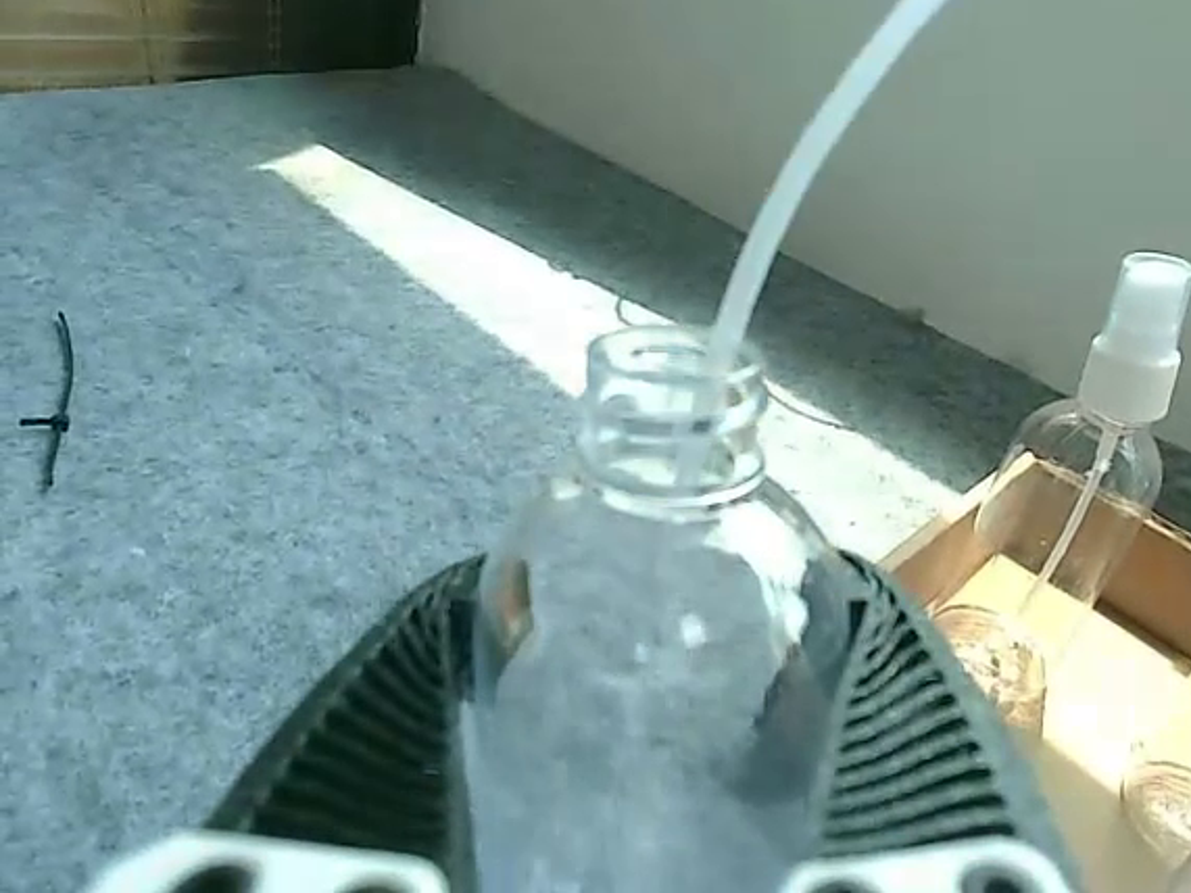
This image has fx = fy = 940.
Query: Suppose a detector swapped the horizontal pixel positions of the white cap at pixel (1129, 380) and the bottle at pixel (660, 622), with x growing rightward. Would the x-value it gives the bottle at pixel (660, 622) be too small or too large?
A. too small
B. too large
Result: B.
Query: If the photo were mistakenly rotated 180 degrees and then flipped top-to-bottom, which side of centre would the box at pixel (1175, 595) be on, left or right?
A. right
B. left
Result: B.
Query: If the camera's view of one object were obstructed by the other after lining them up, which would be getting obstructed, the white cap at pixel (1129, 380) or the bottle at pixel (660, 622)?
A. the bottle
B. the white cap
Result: B.
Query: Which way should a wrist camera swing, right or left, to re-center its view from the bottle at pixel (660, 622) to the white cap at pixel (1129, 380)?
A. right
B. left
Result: A.
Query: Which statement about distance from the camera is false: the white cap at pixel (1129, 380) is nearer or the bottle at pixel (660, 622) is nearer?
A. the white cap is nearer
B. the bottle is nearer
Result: A.
